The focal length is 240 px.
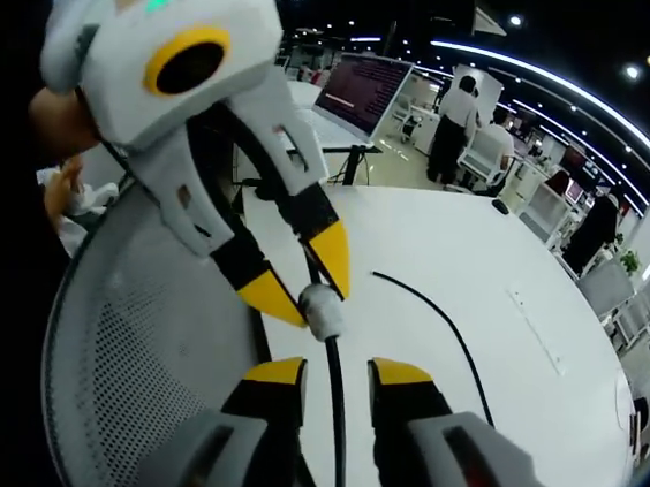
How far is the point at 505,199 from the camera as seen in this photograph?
3.43 meters

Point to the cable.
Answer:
(335, 413)

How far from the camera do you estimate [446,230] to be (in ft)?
2.06

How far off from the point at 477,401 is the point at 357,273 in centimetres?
31.7

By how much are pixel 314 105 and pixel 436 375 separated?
85.5 cm

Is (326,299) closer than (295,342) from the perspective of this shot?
Yes

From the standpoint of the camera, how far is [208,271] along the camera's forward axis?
1.212ft

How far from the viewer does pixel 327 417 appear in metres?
0.24

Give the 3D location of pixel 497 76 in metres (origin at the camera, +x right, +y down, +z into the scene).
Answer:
(3.875, -3.993, 3.548)

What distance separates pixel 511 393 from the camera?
10.87 inches

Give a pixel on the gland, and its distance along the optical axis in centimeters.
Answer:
[322, 312], 12.3 centimeters

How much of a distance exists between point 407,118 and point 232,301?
4952mm

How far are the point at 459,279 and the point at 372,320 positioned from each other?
0.843 ft

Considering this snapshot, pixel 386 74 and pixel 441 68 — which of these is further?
pixel 441 68

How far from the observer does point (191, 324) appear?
0.964 feet

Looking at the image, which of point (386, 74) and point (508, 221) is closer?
point (386, 74)

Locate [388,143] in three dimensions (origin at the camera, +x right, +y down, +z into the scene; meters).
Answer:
(1.183, -1.917, 4.229)

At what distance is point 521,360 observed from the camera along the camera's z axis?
33.0 cm

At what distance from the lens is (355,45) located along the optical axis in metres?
4.54
